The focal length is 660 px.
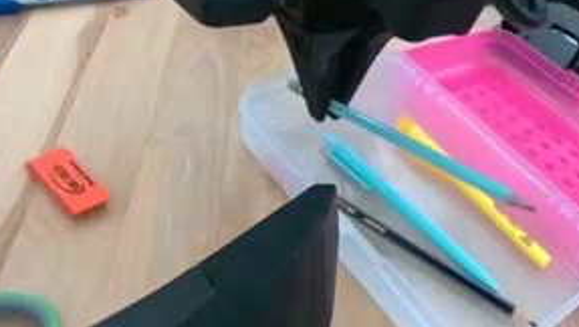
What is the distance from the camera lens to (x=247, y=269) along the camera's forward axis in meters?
0.077

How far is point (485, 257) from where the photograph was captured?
1.226ft

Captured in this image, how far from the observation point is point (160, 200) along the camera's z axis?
371 mm

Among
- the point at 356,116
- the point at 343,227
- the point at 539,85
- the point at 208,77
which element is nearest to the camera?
the point at 343,227

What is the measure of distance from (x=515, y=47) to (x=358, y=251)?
0.273 m

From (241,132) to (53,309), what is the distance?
15.7cm

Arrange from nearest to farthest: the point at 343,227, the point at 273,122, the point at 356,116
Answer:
the point at 343,227, the point at 356,116, the point at 273,122

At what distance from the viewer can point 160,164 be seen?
0.390 metres

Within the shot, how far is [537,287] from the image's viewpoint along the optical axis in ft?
1.188

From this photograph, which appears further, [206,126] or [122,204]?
[206,126]

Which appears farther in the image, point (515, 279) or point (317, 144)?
point (317, 144)

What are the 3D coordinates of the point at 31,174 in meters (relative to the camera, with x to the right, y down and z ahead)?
(-0.132, 0.004, 0.369)

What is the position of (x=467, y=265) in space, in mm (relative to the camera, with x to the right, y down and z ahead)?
(99, 57, 359)

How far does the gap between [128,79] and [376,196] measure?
177 mm

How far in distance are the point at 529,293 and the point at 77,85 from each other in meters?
0.298

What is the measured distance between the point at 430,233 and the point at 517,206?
62 millimetres

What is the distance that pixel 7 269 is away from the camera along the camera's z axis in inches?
12.90

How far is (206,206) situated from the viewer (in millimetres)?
374

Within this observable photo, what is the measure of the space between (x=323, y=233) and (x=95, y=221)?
282mm

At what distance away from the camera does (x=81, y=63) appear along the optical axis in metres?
0.443

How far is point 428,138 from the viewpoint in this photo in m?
0.428

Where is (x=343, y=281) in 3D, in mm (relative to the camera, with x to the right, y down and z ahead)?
(30, 62, 351)

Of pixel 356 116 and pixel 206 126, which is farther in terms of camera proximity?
pixel 206 126
